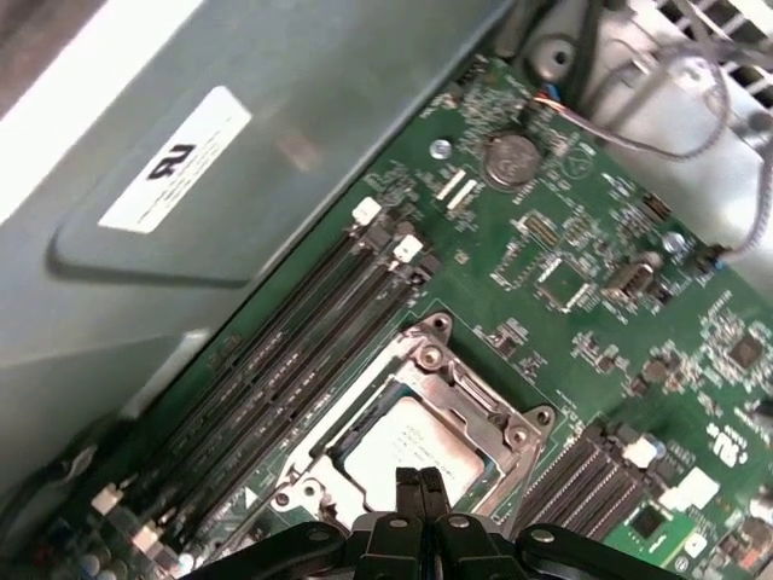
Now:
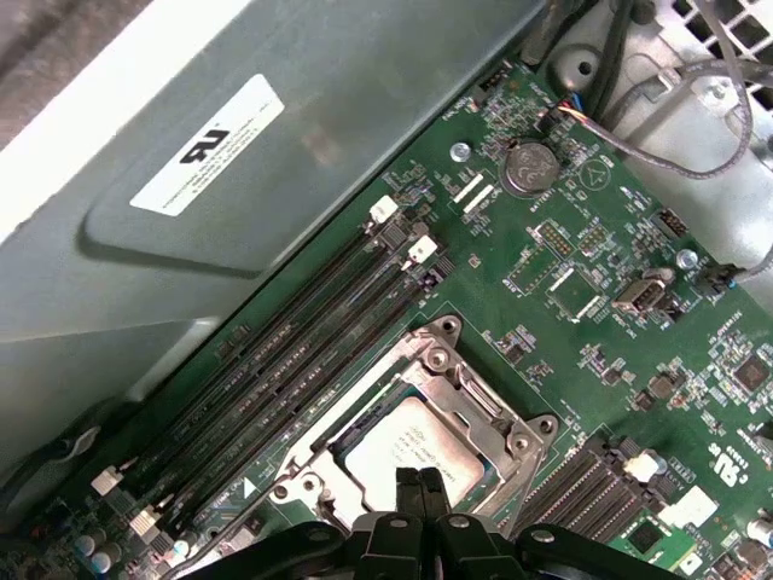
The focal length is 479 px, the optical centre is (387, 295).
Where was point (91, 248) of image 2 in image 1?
[63, 270]
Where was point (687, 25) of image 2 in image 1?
[660, 9]
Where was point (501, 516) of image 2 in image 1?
[504, 510]
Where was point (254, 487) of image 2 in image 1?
[255, 496]
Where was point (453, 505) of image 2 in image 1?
[454, 503]
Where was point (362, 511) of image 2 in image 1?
[363, 512]
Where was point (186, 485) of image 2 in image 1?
[187, 498]
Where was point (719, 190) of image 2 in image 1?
[701, 171]
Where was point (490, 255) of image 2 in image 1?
[477, 250]
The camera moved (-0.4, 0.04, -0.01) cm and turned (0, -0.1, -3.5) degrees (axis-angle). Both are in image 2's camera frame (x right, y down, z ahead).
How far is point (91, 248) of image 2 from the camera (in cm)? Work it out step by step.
Same point in image 1: (63, 270)
Lens distortion: small
With the camera's turn undone = (63, 270) rotated by (0, 0.1, 3.5) degrees = (66, 250)
Disparity in x = 66 - 91 = -25 px
Pixels from centre = 66 - 387 = -321 px
Depth = (focal length · move right - pixels from centre · move ahead) / disparity = (479 · (-0.4) - (-321) · (-0.01)) / (-25) = (-191.6 - 3.21) / (-25) = -194.81 / (-25) = 7.8 cm
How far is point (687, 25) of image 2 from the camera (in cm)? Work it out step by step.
Same point in image 1: (660, 9)
Lens distortion: small
With the camera's turn undone = (660, 9) rotated by (0, 0.1, 3.5) degrees = (678, 26)
Disparity in x = 678 - 687 = -9 px, too small to triangulate
Depth by eye ≈ 19.7 cm
